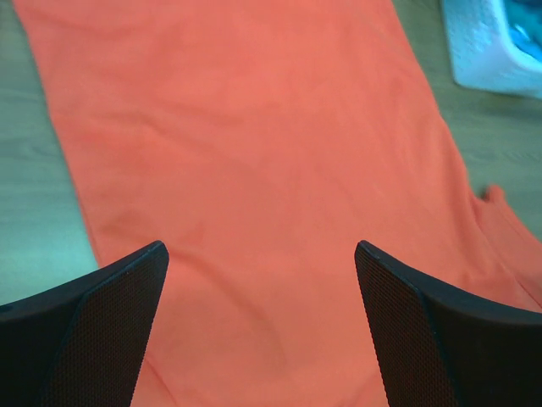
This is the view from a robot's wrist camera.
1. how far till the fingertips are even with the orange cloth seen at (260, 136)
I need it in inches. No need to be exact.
8 inches
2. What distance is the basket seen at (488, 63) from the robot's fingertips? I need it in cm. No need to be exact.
43 centimetres
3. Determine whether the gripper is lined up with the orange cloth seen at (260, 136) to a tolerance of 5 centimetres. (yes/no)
no
